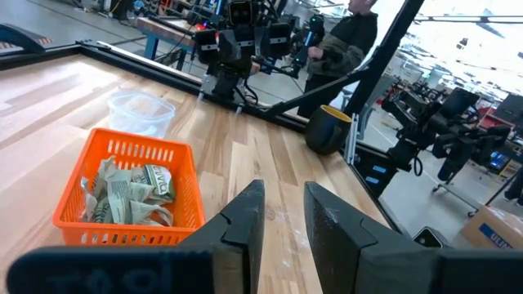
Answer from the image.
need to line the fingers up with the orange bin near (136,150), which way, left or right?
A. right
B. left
B
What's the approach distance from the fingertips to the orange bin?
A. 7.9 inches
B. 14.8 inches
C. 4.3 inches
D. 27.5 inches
A
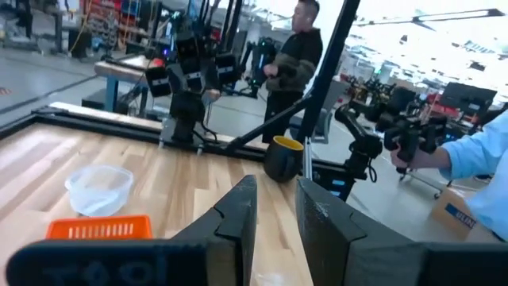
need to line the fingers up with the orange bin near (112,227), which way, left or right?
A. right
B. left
B
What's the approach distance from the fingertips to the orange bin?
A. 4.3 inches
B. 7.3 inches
B
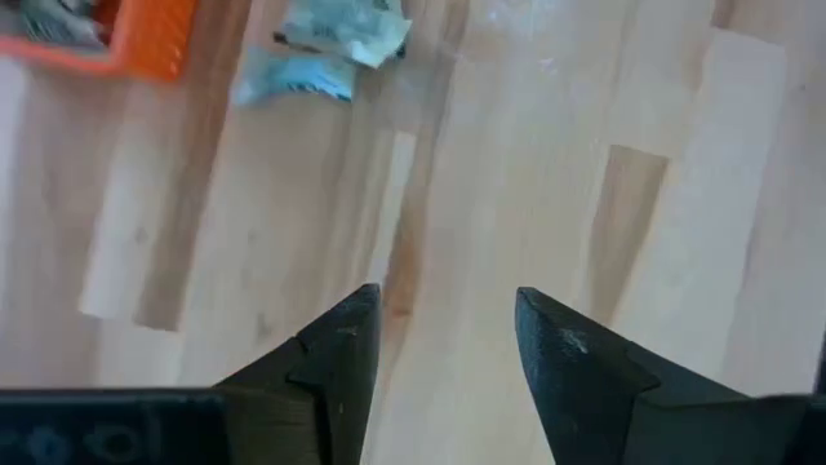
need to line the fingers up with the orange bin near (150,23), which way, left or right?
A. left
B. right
A
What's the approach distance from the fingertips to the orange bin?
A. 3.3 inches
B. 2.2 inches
A
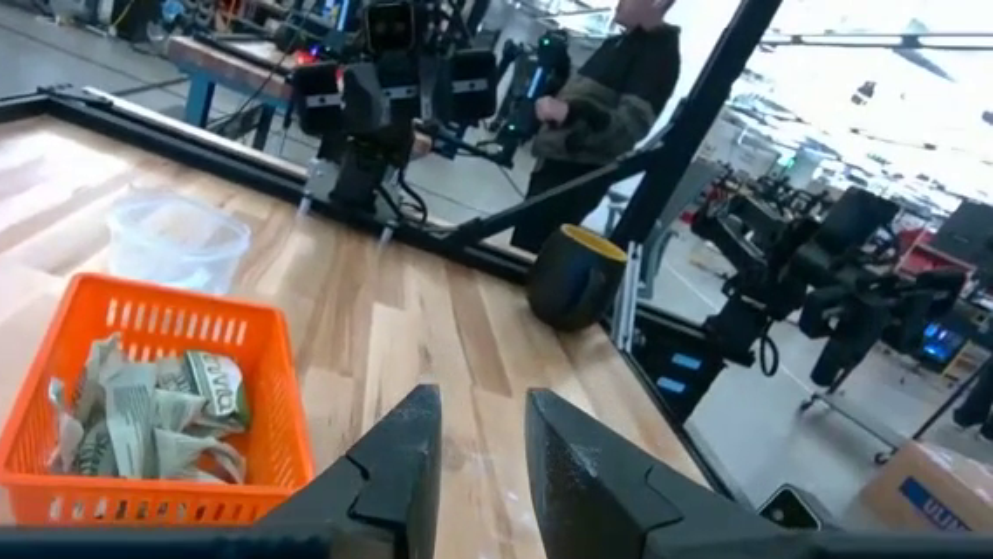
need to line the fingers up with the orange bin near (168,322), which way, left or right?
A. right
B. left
B
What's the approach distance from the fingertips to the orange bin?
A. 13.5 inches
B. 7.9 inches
B
